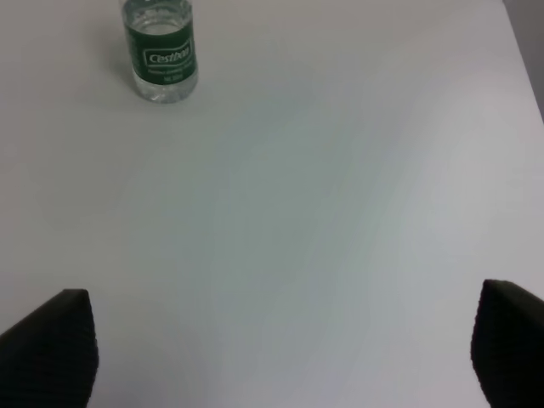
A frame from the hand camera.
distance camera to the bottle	39.0 centimeters
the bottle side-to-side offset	8.8 centimeters to the left
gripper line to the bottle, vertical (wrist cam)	5.2 centimeters up
